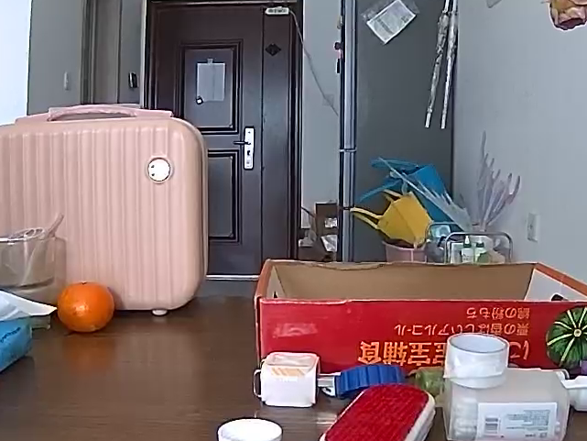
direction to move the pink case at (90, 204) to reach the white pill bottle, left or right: right
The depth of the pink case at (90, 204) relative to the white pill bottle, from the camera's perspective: farther.
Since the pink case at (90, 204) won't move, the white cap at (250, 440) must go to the left in the image to meet it.
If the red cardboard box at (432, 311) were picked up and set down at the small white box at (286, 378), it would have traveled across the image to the left.
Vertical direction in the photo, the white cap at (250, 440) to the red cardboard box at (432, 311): up.
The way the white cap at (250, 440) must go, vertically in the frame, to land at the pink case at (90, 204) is up.
